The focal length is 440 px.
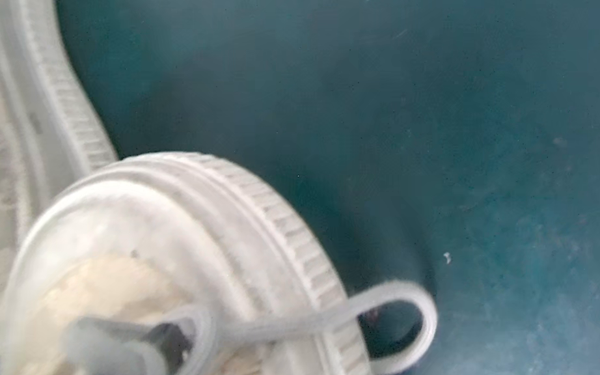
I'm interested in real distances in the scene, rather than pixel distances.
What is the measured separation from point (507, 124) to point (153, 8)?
0.166 metres

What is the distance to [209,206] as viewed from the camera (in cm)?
13.4

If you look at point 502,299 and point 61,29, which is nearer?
point 502,299

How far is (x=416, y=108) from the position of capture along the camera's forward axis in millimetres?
172

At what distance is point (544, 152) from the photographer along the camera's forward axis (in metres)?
0.157

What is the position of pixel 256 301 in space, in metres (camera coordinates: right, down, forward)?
(-0.010, 0.027, 0.127)

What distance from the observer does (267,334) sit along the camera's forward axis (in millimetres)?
126

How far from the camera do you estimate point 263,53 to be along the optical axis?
192 mm

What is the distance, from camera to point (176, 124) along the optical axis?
206 mm

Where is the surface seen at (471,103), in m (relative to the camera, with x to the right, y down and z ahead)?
(0.069, -0.031, 0.165)

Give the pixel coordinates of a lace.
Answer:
(297, 330)

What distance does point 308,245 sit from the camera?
13.9 centimetres

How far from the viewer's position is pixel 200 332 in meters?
0.118

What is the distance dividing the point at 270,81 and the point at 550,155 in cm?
12.0

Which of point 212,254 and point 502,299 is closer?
point 212,254

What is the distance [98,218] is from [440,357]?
0.415 ft

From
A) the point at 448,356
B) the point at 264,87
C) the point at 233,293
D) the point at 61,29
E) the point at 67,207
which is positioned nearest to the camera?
the point at 233,293

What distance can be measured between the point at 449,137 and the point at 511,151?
25 millimetres
